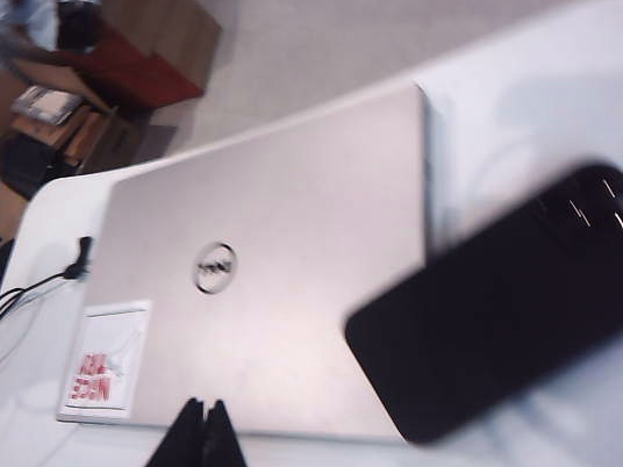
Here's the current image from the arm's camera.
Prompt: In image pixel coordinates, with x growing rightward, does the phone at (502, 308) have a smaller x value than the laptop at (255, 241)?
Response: No.

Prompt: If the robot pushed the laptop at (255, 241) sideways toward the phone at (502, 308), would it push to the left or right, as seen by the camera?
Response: Right.

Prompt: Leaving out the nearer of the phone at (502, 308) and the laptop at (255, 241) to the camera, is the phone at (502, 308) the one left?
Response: No.

